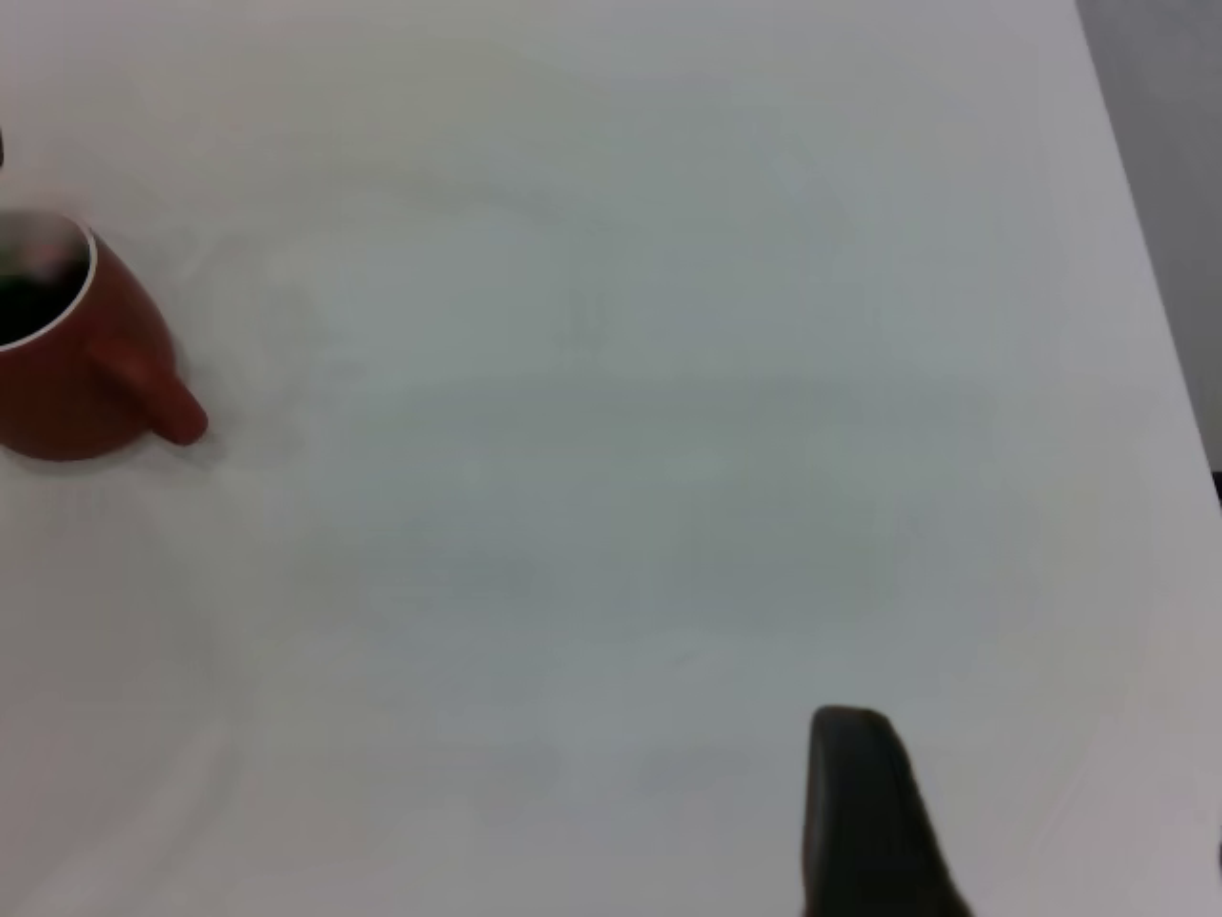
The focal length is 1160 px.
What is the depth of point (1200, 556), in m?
0.52
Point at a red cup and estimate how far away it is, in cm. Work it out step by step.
Pixel: (77, 383)
Endpoints: (104, 243), (104, 455)
Size in the image = 455 - 243 = 212 px
Actual size ≈ 9.8 cm
Distance = focal length · actual size / size in the image = 1160 · 9.8 / 212 = 53.6 cm
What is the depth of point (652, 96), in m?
0.65
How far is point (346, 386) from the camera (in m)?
0.56
